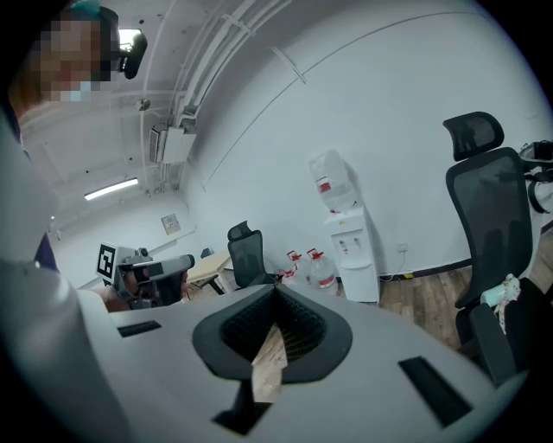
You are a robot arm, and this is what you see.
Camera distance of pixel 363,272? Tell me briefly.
Roughly 2.9 ft.

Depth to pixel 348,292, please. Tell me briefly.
Approximately 3.3 ft.

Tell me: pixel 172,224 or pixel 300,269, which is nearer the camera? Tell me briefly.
Pixel 300,269 is the nearer one.

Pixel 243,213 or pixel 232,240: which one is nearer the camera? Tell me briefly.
Pixel 232,240, it seems.

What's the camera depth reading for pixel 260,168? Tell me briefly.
Depth: 5.1 ft.

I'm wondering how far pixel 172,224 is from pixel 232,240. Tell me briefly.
They're about 10.9 ft apart.

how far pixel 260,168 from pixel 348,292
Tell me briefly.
About 5.4 ft.

